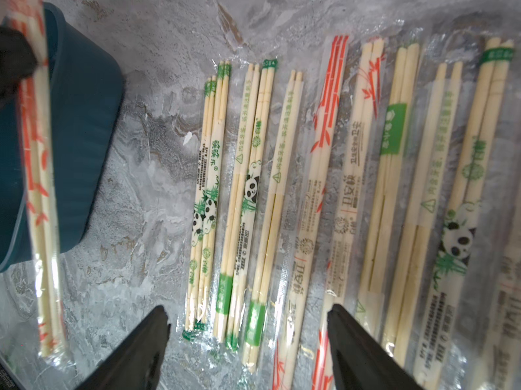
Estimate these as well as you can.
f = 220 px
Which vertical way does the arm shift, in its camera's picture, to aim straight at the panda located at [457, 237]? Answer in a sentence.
To aim directly at the panda located at [457, 237], the end effector must shift, in its own camera frame, up.
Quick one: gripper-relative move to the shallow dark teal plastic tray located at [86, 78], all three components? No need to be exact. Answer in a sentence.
The TCP reaches the shallow dark teal plastic tray after a tool-frame translation of 0.16 m to the left, 0.09 m up and 0.17 m forward.
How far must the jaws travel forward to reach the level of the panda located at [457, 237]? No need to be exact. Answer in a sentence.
Along the gripper's pointing direction, the panda located at [457, 237] lies ahead of the fingertips by 0.03 m.
